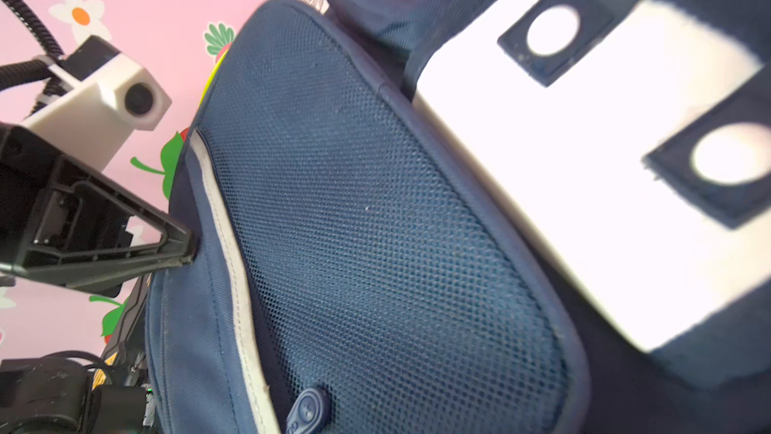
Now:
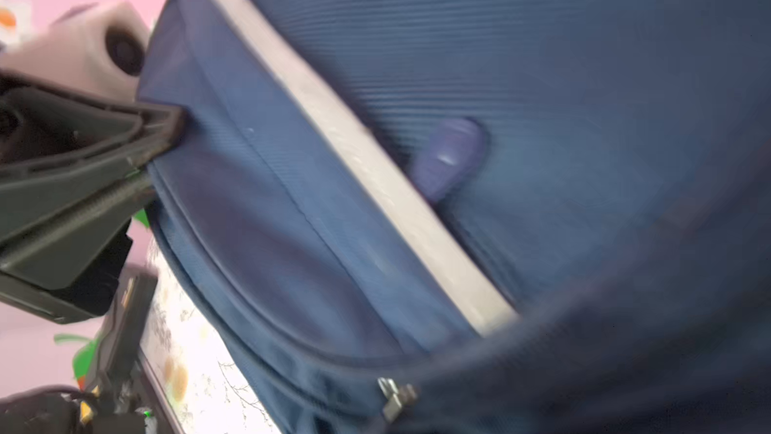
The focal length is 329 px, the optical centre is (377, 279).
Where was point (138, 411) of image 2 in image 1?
[143, 386]
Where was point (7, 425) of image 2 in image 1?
[33, 380]
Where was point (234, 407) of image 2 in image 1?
hidden
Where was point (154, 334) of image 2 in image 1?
hidden
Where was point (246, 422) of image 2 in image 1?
hidden
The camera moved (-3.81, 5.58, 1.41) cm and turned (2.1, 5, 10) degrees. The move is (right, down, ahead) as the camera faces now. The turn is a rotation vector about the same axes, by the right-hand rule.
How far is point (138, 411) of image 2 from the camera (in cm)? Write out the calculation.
Same point in image 1: (143, 386)
Lens distortion: small, but non-square pixels can throw off triangulation
Depth by eye ≈ 39.1 cm
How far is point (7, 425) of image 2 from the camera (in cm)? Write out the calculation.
Same point in image 1: (33, 380)
Lens distortion: small, but non-square pixels can throw off triangulation
Depth by eye ≈ 28.3 cm
